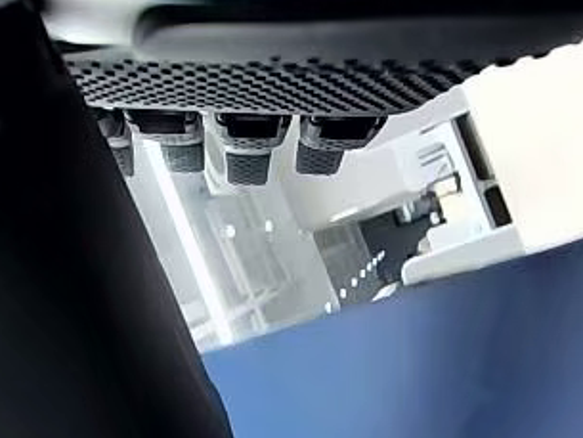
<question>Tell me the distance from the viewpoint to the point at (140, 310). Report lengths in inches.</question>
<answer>The point at (140, 310) sits about 2.4 in away.</answer>
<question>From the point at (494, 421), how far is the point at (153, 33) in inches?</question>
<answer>It comes to 5.2 in.</answer>
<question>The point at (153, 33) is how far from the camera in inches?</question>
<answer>2.3 in or so.</answer>
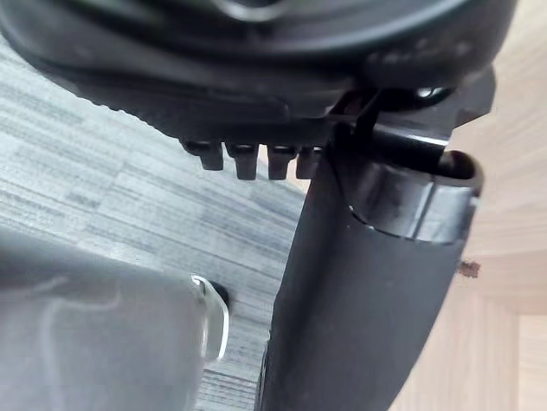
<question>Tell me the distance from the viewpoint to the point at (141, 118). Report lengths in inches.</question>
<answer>The point at (141, 118) sits about 3.0 in away.</answer>
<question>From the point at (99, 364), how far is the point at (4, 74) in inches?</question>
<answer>It comes to 24.3 in.</answer>
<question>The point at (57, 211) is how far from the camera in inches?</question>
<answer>17.2 in or so.</answer>
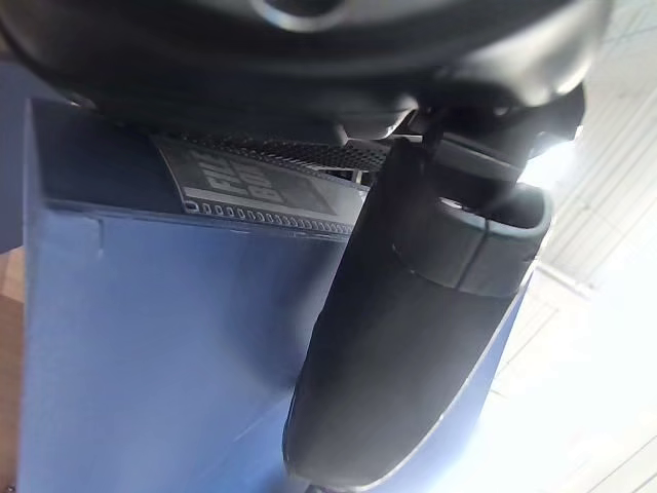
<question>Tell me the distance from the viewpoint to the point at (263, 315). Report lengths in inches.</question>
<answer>The point at (263, 315) sits about 3.5 in away.</answer>
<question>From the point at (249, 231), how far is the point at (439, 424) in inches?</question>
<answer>It comes to 5.2 in.</answer>
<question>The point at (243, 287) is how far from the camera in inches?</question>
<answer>3.2 in or so.</answer>
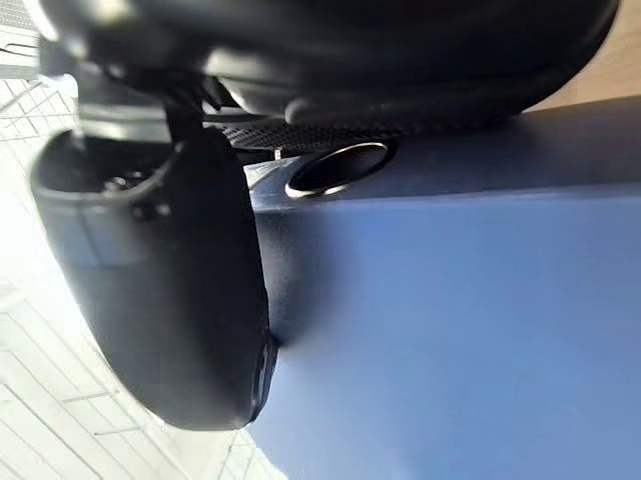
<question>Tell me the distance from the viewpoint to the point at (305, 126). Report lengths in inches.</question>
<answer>The point at (305, 126) sits about 2.6 in away.</answer>
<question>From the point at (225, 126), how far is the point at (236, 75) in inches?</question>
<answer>It comes to 1.1 in.</answer>
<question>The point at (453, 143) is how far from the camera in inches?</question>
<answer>2.6 in or so.</answer>
